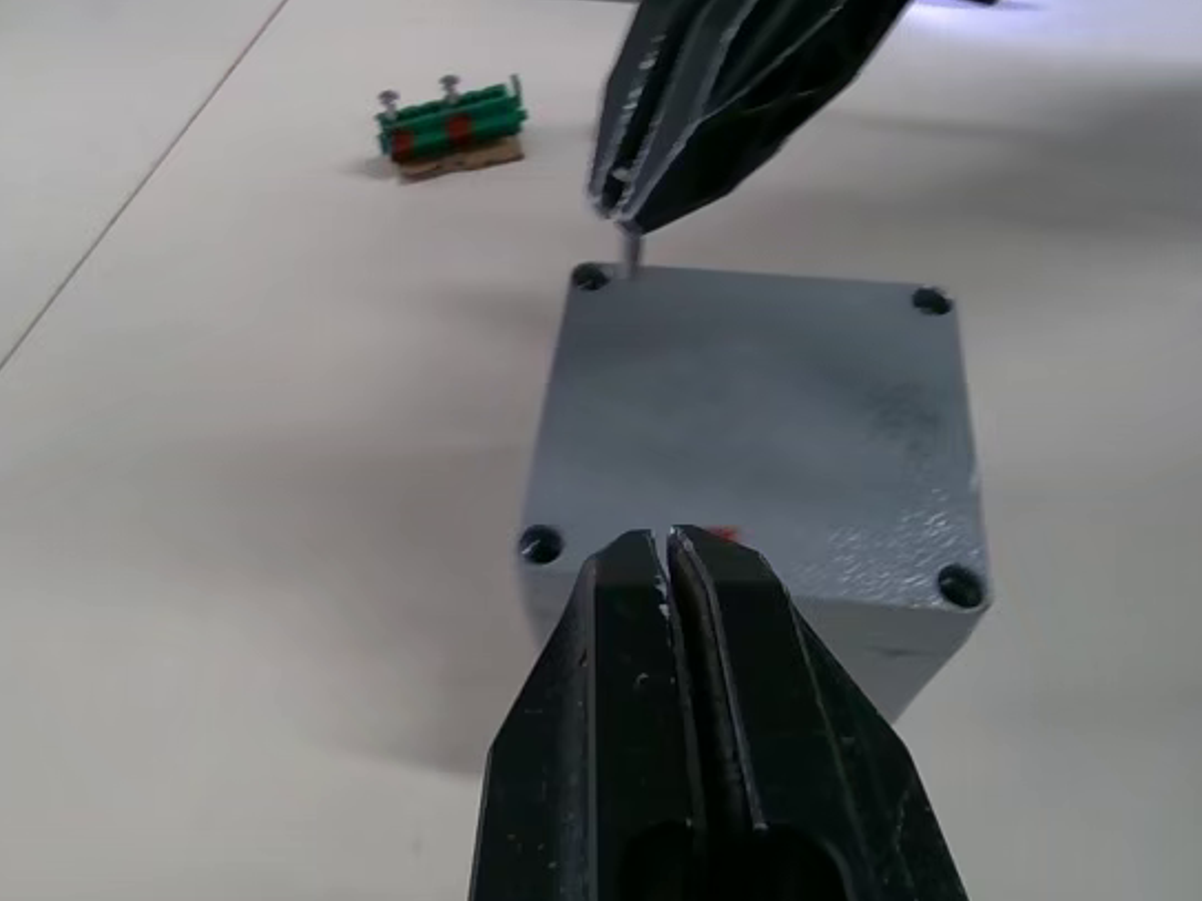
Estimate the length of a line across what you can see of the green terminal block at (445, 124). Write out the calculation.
True size: about 5.0 cm
Edges: (380, 136), (526, 111)
Apparent size = sqrt((526 - 380)^2 + (136 - 111)^2) = 148 px
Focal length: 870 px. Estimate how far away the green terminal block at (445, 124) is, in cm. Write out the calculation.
Distance = focal length * true size / apparent size = 870 * 5.0 / 148 = 29.4 cm
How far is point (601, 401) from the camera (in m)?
0.15
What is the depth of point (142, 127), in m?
0.32
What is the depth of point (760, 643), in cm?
7.1
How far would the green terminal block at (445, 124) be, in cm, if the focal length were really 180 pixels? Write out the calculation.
Distance = focal length * true size / apparent size = 180 * 5.0 / 148 = 6.1 cm
